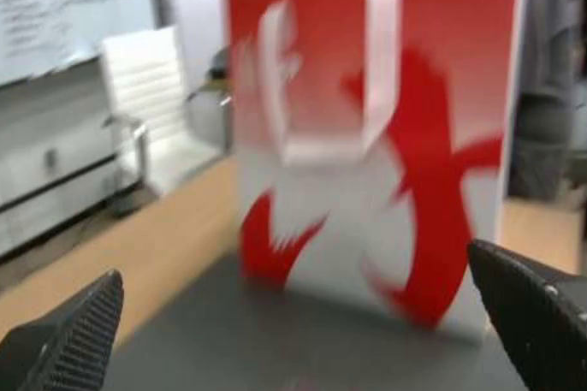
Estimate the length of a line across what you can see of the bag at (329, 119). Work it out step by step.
Real span ≈ 26.9 cm
Edges: (233, 114), (506, 129)
Apparent span = √((506 - 233)² + (129 - 114)²) = 273 px
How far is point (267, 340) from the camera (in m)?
0.436
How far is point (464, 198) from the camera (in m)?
0.372
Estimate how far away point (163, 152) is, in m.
2.209
